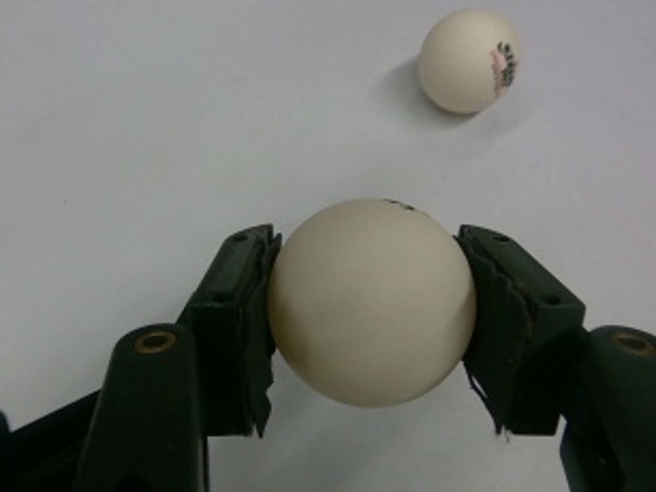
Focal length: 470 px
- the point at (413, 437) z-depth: 5.9 in
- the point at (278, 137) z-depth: 7.8 in
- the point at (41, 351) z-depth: 6.3 in
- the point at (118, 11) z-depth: 9.1 in
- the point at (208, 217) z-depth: 7.2 in
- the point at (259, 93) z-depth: 8.2 in
